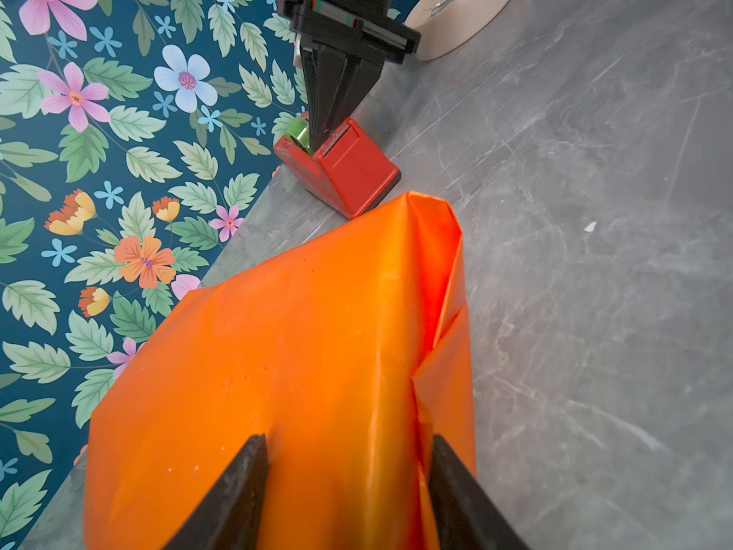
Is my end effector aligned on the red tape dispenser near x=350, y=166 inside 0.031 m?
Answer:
nope
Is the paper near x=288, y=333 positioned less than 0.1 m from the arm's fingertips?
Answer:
yep
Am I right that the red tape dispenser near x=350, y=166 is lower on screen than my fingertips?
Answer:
nope
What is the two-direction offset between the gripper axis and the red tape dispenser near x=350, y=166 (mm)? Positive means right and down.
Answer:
(5, -50)
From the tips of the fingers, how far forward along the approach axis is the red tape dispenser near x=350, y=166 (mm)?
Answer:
210
